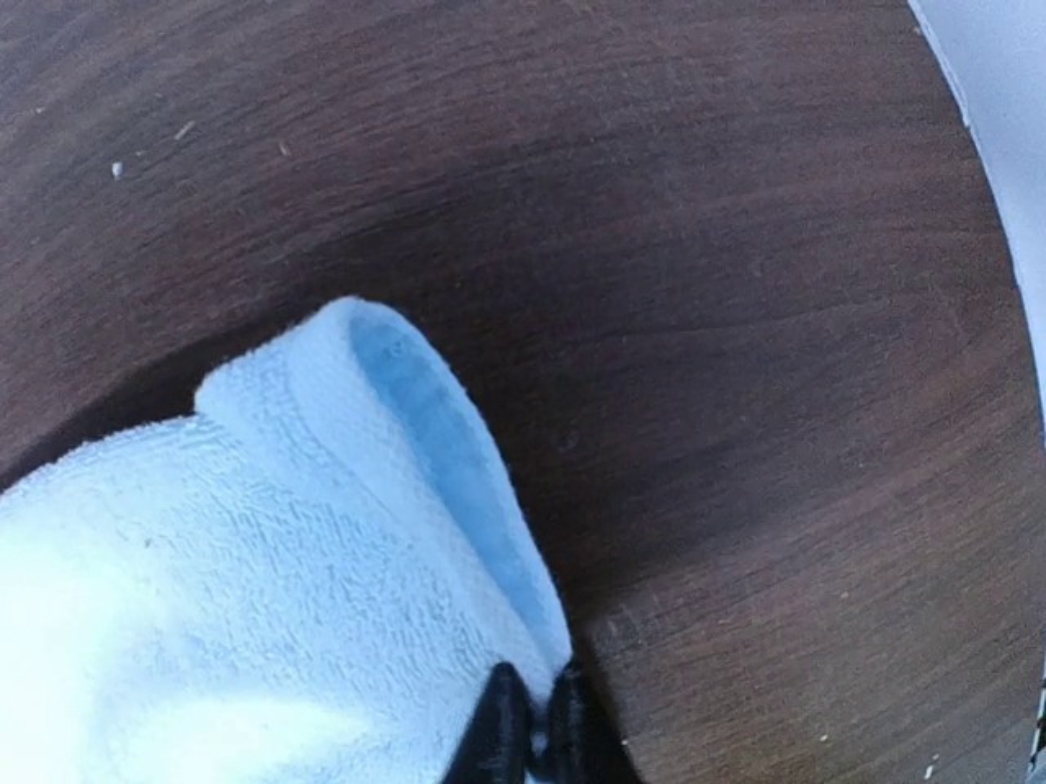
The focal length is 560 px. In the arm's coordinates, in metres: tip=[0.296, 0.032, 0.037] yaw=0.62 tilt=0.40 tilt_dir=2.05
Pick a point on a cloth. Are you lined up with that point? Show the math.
Cloth: pixel (273, 587)
Going straight down, the gripper lands at: (540, 685)
Error right in the picture ≈ -0.058 m
Error up in the picture ≈ 0.012 m
Picture right, in the arm's axes = (cos(yaw), sin(yaw)) = (cos(0.62), sin(0.62)) = (0.814, 0.581)
Picture up, in the arm's axes = (-sin(yaw), cos(yaw)) = (-0.581, 0.814)
Move = error right × picture right + error up × picture up = -0.058 × (0.814, 0.581) + 0.012 × (-0.581, 0.814) = (-0.054, -0.024) m
Target = tip + move = (0.296, 0.032) + (-0.054, -0.024) = (0.242, 0.008) m
Length of the move = √((-0.054)² + (-0.024)²) = 0.059 m
Lined up (within 0.02 m)? 0.059 ≥ 0.02, so no
